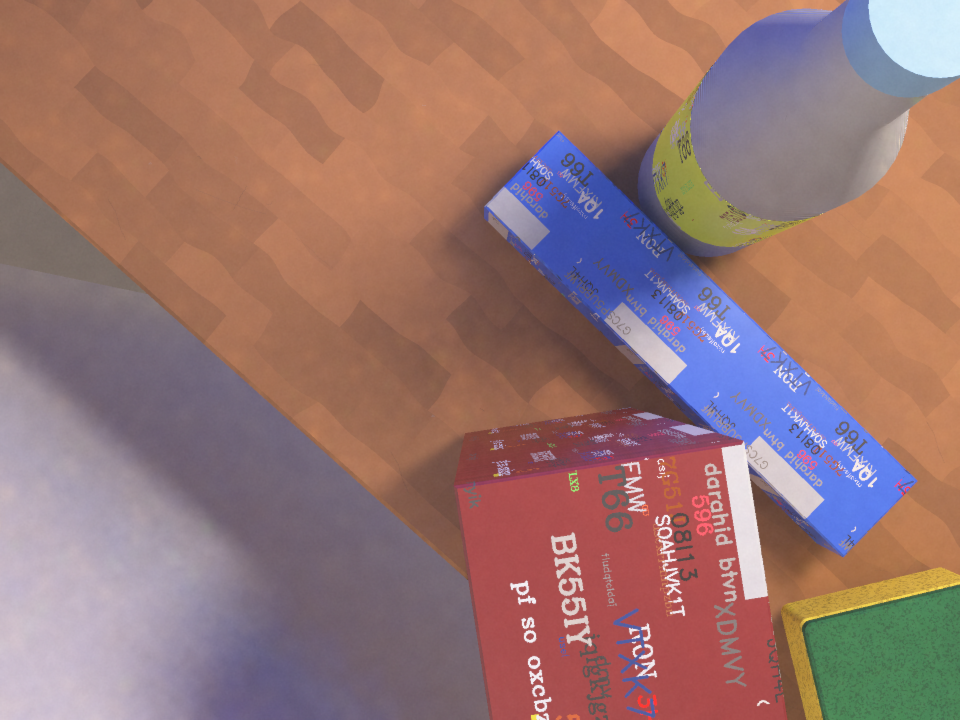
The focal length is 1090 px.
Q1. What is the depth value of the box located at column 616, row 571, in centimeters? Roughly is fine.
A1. 26 centimeters.

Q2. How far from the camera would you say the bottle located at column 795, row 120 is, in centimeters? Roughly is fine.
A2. 29 centimeters.

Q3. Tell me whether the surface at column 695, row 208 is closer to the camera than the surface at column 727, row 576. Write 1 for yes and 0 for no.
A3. 0

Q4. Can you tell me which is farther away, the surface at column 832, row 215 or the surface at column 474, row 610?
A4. The surface at column 832, row 215.

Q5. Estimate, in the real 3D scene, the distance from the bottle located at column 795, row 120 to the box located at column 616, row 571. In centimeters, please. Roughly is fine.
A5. 13 centimeters.

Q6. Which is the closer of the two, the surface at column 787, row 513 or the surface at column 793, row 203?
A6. The surface at column 793, row 203.

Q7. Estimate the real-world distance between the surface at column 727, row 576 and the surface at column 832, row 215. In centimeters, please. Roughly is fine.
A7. 25 centimeters.

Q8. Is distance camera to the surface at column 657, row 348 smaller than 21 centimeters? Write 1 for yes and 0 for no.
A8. 0

